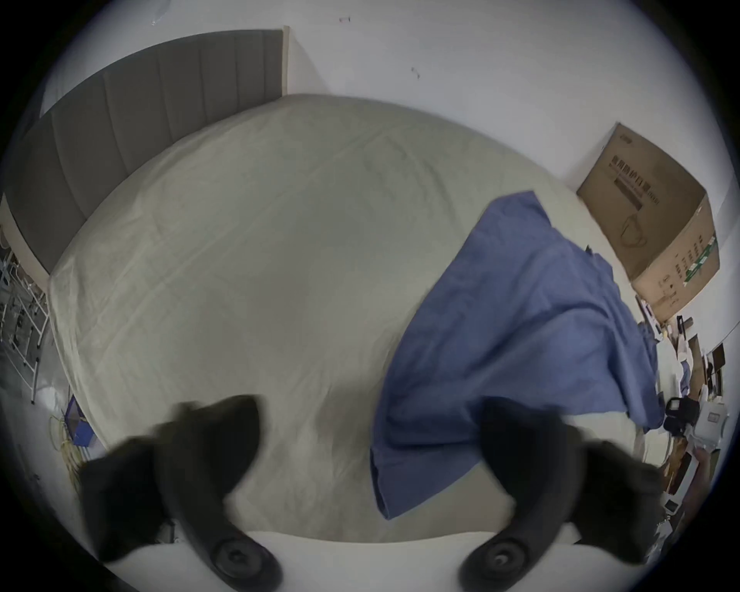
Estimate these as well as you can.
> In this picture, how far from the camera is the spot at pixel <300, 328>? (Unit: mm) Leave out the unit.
161
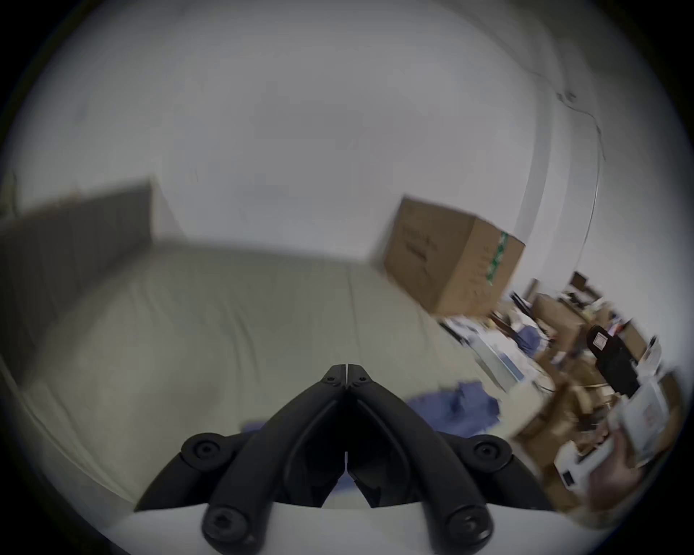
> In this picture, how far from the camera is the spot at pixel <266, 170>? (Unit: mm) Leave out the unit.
949
